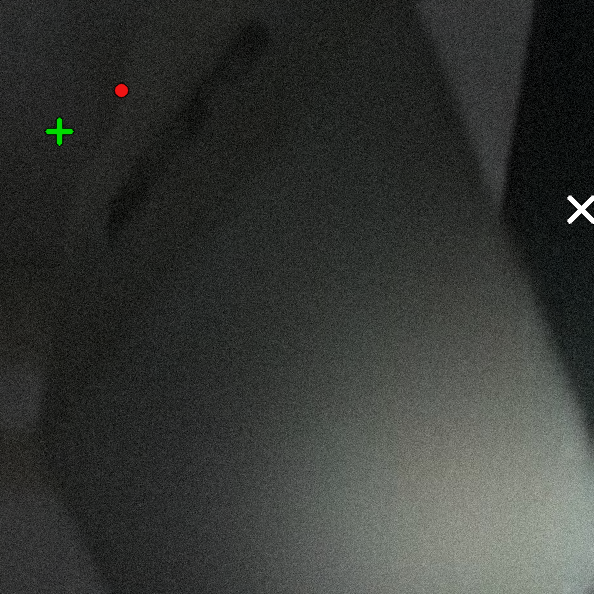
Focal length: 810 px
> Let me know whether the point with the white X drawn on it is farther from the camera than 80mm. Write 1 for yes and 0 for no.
1
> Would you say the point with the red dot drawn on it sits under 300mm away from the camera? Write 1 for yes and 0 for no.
1
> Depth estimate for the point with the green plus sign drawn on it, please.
~147mm
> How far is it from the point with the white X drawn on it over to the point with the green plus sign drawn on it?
~105mm
